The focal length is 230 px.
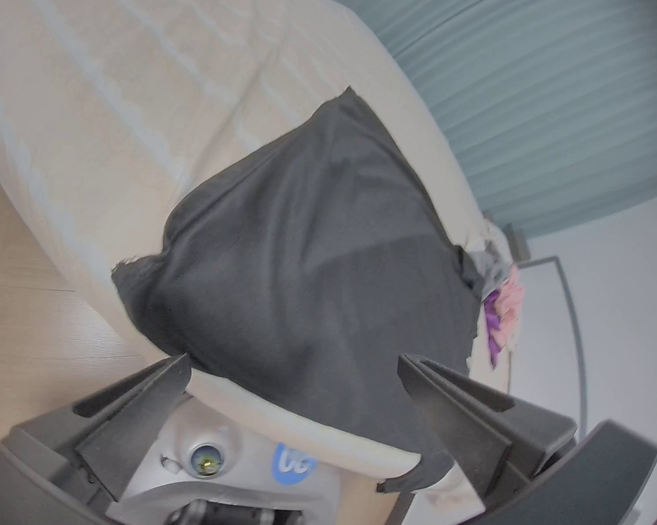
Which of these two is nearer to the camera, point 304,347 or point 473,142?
point 304,347

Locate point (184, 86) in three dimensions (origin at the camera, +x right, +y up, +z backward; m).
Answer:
(-0.110, 0.140, -0.127)

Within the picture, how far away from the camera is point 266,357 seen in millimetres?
133

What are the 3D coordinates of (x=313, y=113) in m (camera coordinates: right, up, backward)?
(-0.014, 0.177, -0.239)

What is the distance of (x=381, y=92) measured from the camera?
48.2cm

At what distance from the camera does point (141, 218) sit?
101 millimetres

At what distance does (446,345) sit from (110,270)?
0.435 metres

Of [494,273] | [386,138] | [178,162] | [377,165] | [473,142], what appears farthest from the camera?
[473,142]

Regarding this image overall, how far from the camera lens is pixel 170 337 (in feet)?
0.337

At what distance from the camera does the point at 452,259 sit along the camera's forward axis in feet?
1.554

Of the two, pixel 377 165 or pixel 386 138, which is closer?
pixel 377 165

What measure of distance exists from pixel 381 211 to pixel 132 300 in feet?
0.862

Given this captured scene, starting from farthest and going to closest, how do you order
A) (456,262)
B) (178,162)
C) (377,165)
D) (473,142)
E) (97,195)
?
1. (473,142)
2. (456,262)
3. (377,165)
4. (178,162)
5. (97,195)

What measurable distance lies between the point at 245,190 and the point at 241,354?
110 millimetres

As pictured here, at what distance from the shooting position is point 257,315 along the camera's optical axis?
0.438 feet

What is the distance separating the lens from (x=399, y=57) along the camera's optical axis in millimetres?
1076

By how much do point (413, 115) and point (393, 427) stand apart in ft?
2.736

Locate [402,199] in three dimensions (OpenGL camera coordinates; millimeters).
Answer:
(115, 95, -338)

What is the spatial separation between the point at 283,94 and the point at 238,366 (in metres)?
0.265

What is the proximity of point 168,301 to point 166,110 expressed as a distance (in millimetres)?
135

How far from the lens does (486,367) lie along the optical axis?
633mm

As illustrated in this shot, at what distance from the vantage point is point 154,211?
106mm

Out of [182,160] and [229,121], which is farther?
[229,121]
